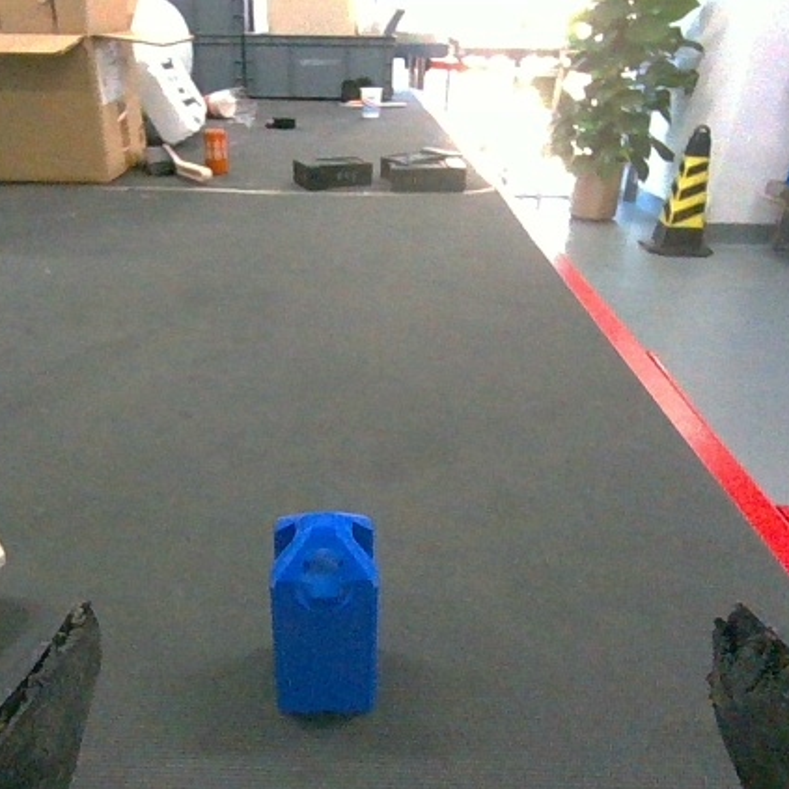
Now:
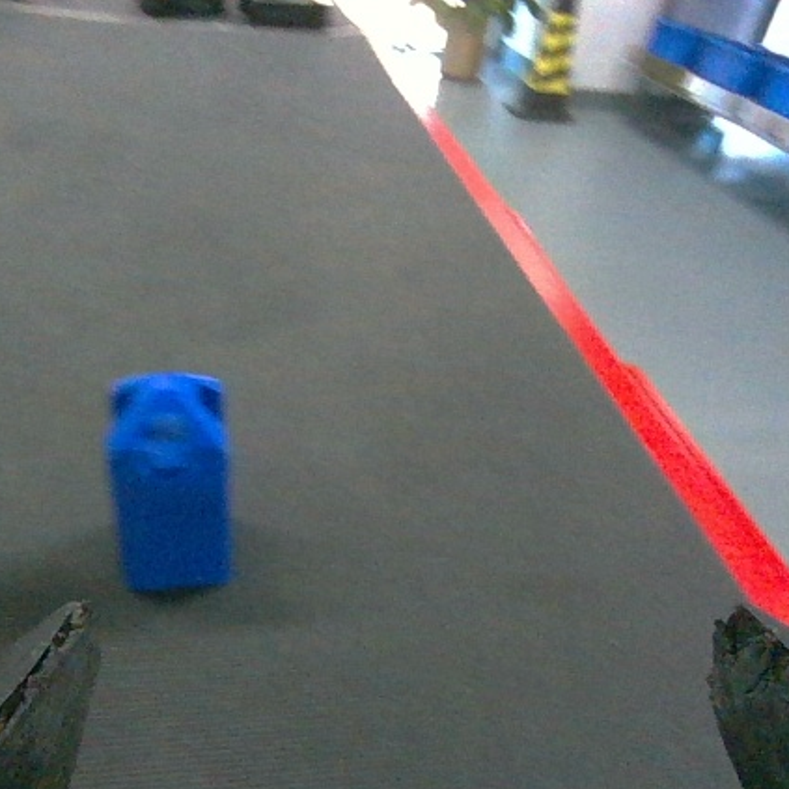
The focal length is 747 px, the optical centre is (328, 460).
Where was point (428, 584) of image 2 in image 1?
[569, 723]
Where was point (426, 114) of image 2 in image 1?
[557, 260]
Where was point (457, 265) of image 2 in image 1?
[594, 406]
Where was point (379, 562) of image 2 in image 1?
[520, 697]
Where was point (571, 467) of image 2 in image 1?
[718, 609]
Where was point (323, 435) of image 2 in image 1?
[464, 570]
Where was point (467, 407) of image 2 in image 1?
[606, 546]
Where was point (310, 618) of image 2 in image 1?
[452, 749]
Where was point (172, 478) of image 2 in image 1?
[328, 607]
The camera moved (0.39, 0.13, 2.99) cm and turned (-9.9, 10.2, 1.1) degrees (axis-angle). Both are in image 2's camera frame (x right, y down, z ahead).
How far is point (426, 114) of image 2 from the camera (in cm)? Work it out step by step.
Same point in image 1: (557, 260)
Lens distortion: small
Corrected for the turn = (557, 260) rotated by (9.9, -10.2, -1.1) degrees = (422, 121)
Disparity in y = 121 - 114 = 7 px, too small to triangulate
Estimated depth: about 93.5 cm
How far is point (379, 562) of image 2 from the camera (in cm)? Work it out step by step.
Same point in image 1: (520, 697)
Lens distortion: small
Corrected for the turn = (520, 697) rotated by (9.9, -10.2, -1.1) degrees = (381, 554)
Disparity in y = 554 - 562 = -8 px, too small to triangulate
Estimated depth: about 34.7 cm
